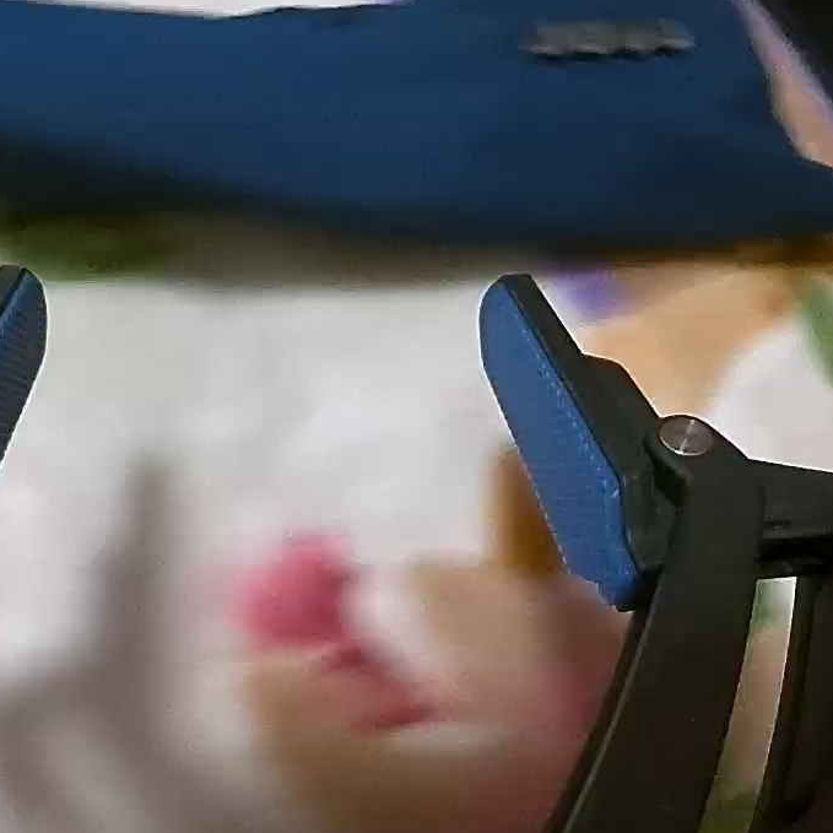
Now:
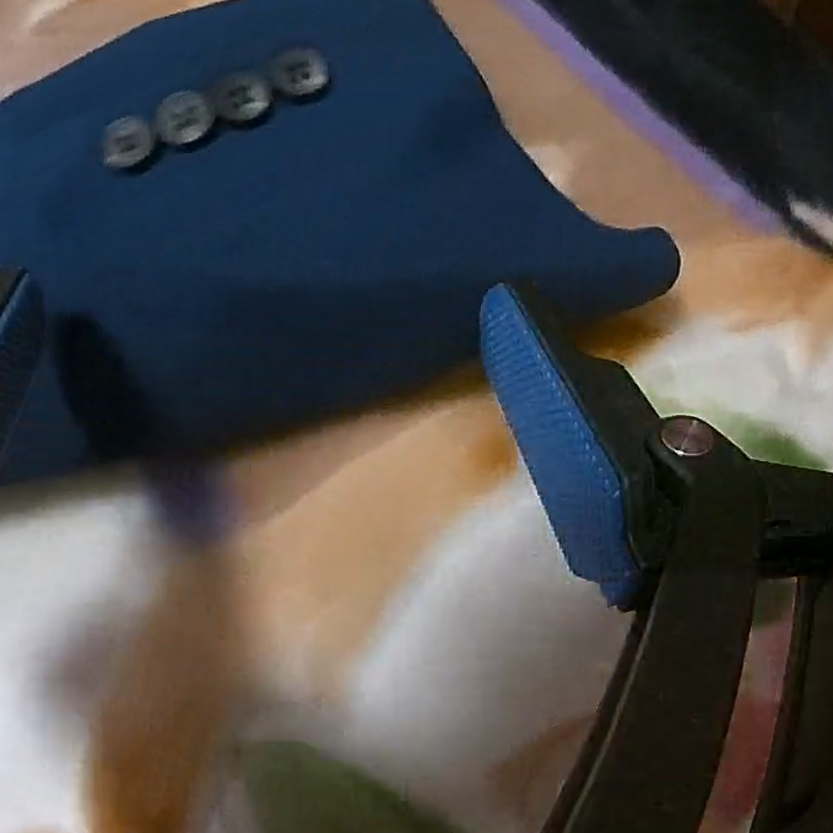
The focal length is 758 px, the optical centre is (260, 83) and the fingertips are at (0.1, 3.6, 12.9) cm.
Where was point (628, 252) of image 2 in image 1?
out of view
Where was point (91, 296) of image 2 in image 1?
[506, 131]
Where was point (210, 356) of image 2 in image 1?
[597, 192]
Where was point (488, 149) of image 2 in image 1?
[762, 125]
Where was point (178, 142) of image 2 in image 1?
[584, 52]
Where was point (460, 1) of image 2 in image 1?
[751, 30]
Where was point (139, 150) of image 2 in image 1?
[557, 48]
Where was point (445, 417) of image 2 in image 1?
[746, 277]
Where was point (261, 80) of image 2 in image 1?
[648, 28]
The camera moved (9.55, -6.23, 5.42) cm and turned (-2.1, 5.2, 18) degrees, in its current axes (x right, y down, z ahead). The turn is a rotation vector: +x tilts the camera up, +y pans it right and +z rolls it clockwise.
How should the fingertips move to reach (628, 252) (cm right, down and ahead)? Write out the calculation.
In image 1: out of view, so can't triangulate
Depth by eye ≈ 14.3 cm
Right of the camera ≈ 7.8 cm
Down from the camera ≈ 3.5 cm
From the fingertips = (right, down, depth) - fingertips = (7.8, 3.5, 14.3) - (0.1, 3.6, 12.9) = (7.7, -0.1, 1.4) cm
Between the fingers? no
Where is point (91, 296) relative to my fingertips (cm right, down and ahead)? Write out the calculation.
In image 1: (506, 131)
Lens distortion: too large to triangulate
Depth by eye ≈ 15.0 cm
Right of the camera ≈ -3.5 cm
Down from the camera ≈ 4.4 cm
From the fingertips = (right, down, depth) - fingertips = (-3.5, 4.4, 15.0) - (0.1, 3.6, 12.9) = (-3.6, 0.8, 2.1) cm
Between the fingers? no
